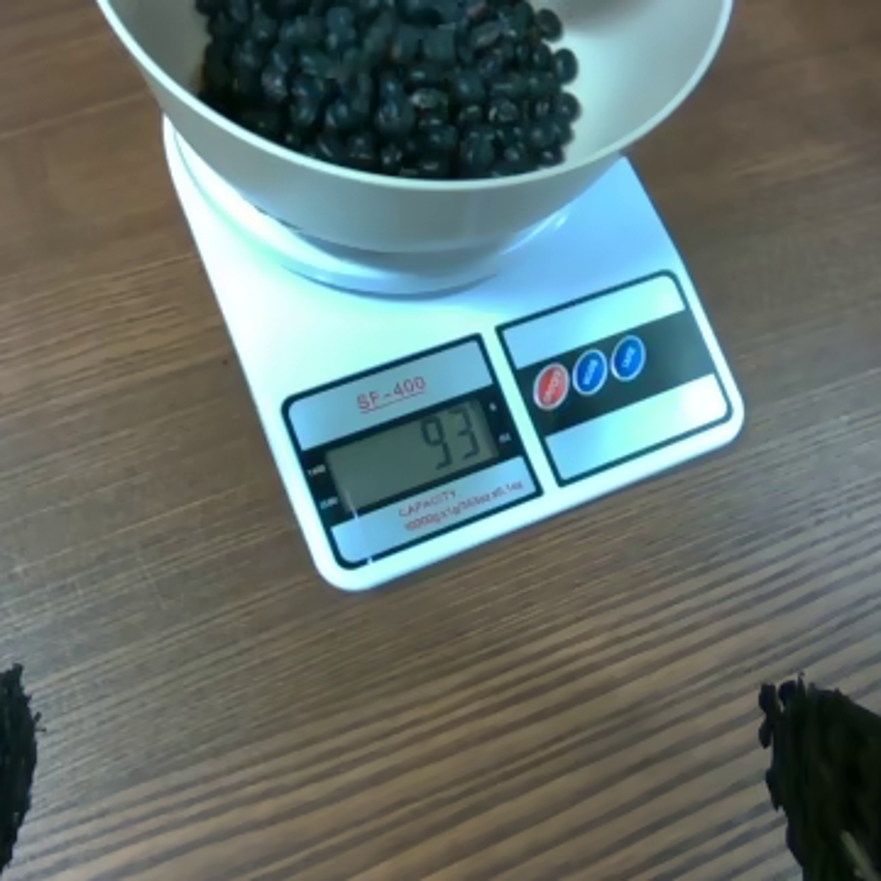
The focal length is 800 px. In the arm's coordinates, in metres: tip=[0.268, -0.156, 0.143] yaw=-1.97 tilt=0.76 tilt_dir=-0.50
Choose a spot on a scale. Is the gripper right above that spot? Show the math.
Scale: at (639, 245)
Spot straight below the gripper: (368, 703)
Gap right in the image: about 0.087 m
Gap up in the image: about 0.151 m
Image right, in the arm's axes = (cos(yaw), sin(yaw)) = (cos(-1.97), sin(-1.97)) = (-0.389, -0.921)
Image up, in the arm's axes = (-sin(yaw), cos(yaw)) = (0.921, -0.389)
Move = gap right * image right + gap up * image up = 0.087 * (-0.389, -0.921) + 0.151 * (0.921, -0.389) = (0.105, -0.139) m
Goal = tip + move = (0.268, -0.156) + (0.105, -0.139) = (0.373, -0.295) m
Length of the move = sqrt(0.105^2 + (-0.139)^2) = 0.174 m
Lined up (within 0.02 m)? 0.174 >= 0.02, so no
